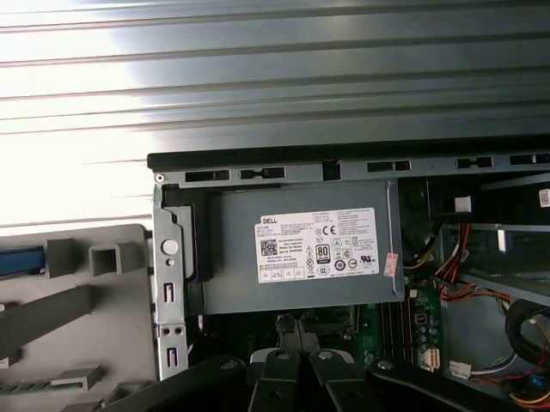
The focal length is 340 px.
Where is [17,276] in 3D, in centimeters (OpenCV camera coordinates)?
(-23.0, 6.0, 30.1)

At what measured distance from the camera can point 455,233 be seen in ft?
1.184

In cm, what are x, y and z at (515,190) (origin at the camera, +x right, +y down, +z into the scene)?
(18.8, -1.6, 26.3)

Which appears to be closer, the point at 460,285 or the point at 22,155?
the point at 460,285

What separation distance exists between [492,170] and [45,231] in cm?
42.1

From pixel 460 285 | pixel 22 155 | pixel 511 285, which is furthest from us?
pixel 22 155

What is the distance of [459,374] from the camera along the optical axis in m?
0.356

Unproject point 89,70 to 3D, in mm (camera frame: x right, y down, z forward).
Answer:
(-206, -155, 374)

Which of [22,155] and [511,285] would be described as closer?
[511,285]

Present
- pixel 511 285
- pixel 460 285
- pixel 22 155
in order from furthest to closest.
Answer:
pixel 22 155
pixel 460 285
pixel 511 285

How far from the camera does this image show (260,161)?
207 millimetres

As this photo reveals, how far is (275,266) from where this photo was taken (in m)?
0.216

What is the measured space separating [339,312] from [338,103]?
8.88 inches

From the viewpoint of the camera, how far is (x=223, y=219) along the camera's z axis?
0.215 metres

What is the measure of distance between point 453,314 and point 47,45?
0.536 meters

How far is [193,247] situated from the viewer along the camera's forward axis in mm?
203

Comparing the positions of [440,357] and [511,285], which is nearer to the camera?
[511,285]

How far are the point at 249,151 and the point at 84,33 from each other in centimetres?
30.6

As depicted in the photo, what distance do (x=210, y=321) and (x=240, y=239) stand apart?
16.5cm

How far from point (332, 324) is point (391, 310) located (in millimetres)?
64

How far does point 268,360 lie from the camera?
0.111 m

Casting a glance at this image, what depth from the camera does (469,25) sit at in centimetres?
38.5

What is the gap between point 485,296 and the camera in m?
0.358
